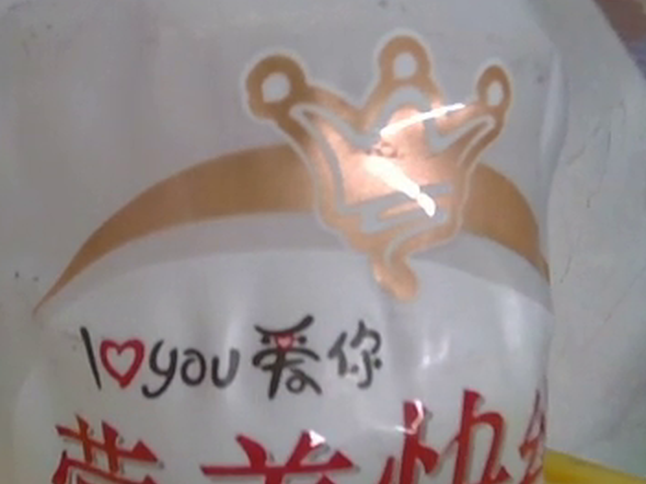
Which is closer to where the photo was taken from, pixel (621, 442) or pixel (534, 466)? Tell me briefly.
Closer: pixel (534, 466)
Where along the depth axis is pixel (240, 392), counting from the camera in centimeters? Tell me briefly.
Roughly 5.6 cm.
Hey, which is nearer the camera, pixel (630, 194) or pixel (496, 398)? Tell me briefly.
That would be pixel (496, 398).
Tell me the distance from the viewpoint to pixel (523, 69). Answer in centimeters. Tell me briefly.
The camera is 7.1 cm from pixel (523, 69).
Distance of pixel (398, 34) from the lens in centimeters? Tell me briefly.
Depth: 6.3 cm.
